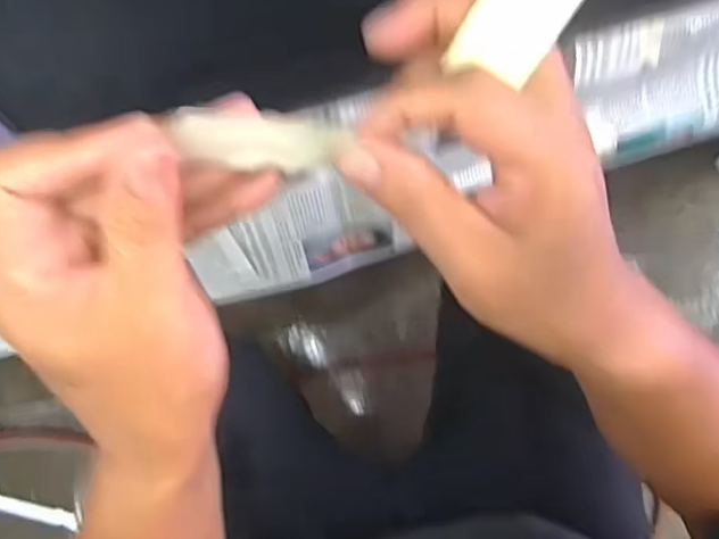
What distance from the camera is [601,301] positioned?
238 mm

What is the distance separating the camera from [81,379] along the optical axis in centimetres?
20.7

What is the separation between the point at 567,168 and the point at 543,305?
53mm

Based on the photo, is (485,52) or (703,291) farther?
(703,291)

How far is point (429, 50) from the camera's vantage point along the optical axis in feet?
0.75

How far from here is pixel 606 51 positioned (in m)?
0.52

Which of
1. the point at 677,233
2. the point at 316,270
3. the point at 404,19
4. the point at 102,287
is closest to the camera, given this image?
the point at 102,287

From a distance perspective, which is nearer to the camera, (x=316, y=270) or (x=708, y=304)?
(x=316, y=270)

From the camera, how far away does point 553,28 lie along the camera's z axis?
0.20 metres

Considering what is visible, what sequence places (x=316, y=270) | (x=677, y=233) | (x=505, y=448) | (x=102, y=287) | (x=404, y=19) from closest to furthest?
(x=102, y=287) < (x=404, y=19) < (x=505, y=448) < (x=316, y=270) < (x=677, y=233)

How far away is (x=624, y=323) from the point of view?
0.835 ft

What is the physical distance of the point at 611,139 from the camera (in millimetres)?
642

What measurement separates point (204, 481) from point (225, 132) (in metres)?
0.16

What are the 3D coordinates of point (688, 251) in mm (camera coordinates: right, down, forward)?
(519, -28, 1016)

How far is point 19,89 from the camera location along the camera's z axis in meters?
0.32

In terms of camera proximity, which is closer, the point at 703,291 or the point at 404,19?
the point at 404,19

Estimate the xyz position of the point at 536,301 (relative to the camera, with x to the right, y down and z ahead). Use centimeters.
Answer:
(6.4, 1.2, 23.3)

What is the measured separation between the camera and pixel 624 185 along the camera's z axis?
101.5 cm

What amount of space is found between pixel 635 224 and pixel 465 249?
89.7cm

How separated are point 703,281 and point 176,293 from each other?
1006 millimetres

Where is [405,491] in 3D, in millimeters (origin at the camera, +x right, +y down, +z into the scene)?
(41, 198, 576)

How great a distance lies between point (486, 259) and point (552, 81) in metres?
0.06

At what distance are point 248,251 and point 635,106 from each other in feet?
1.31
